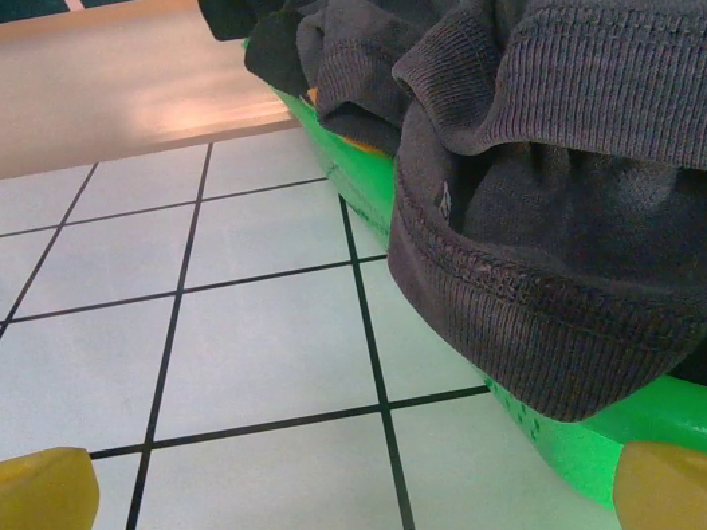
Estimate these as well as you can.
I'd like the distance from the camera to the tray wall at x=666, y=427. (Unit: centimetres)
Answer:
I'd say 10 cm.
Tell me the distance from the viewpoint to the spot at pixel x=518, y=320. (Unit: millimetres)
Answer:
It's roughly 89 mm from the lens.
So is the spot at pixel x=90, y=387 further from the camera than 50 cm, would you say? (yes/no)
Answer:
no
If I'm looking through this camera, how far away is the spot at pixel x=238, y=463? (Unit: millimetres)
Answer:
I'd say 204 mm.
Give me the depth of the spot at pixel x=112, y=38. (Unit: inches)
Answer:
Estimated at 16 in.
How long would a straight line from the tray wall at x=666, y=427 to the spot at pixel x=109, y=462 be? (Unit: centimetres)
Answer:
About 20 cm apart.
